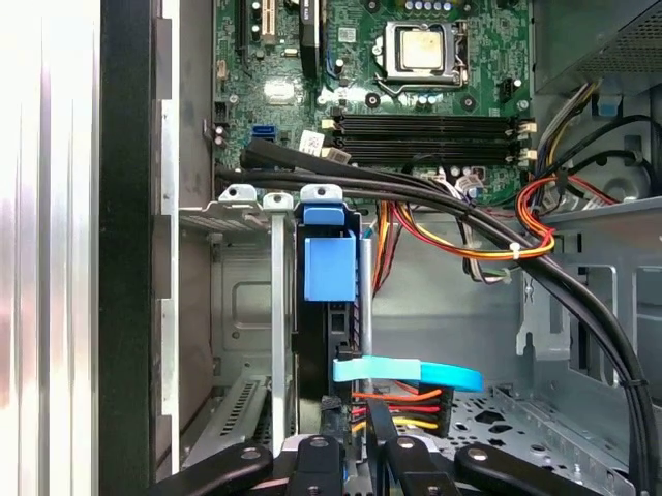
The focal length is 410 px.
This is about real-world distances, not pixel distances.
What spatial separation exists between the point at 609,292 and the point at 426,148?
15.6 centimetres

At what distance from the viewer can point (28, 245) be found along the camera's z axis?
0.314 metres

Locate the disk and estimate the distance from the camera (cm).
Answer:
(329, 310), 17.1 cm

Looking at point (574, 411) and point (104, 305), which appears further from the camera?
point (574, 411)

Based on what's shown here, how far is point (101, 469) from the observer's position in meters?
0.146

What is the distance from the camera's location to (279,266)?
0.170m

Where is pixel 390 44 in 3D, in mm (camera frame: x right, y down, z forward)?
(45, -159, 310)

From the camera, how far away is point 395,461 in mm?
98

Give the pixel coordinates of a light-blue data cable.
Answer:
[408,371]

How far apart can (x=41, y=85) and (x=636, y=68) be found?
0.444m

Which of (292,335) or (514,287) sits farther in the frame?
(514,287)

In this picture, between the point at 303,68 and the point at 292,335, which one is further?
the point at 303,68

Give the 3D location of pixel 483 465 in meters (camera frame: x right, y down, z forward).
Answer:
(0.038, 0.053, 0.100)

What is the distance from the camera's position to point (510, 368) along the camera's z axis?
1.084 feet

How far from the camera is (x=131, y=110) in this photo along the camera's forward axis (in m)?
0.148

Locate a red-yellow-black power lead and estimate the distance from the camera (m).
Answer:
[399, 406], 0.172 m

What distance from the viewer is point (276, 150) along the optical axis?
0.810ft

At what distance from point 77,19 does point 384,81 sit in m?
0.248

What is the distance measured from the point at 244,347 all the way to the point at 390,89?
228 mm

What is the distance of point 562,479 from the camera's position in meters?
0.094
